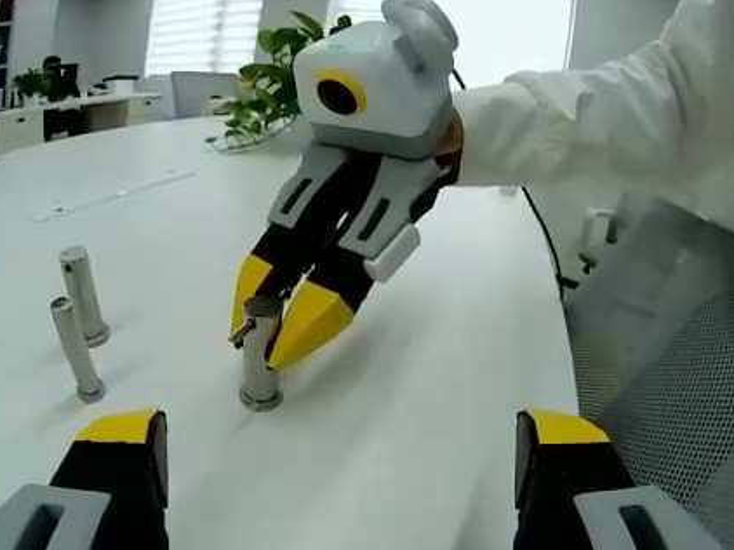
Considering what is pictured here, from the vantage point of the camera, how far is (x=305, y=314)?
171 mm

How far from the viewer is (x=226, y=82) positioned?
63.33 inches

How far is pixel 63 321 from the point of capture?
0.133 m

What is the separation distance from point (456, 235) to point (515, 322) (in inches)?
7.94

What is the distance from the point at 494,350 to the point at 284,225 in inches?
7.63

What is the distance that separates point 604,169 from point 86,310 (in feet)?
1.295

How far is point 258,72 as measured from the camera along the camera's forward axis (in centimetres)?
76.7

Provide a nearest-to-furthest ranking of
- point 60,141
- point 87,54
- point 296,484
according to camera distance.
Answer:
point 296,484
point 60,141
point 87,54

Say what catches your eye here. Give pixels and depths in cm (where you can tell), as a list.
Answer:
- held pin [260, 369]: 18.0 cm
- office chair [727, 404]

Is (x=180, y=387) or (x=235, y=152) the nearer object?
(x=180, y=387)

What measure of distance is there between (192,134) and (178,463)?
3.094 feet

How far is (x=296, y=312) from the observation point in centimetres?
17.3

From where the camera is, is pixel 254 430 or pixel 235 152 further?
pixel 235 152

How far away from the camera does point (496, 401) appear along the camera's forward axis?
23.1 cm

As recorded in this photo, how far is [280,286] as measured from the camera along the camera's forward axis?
19.3cm

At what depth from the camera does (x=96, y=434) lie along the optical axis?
0.073 meters

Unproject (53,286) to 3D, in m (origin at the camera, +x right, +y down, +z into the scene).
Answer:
(-0.263, 0.014, 0.228)

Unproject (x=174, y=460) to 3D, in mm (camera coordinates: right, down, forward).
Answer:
(-92, 94, 148)
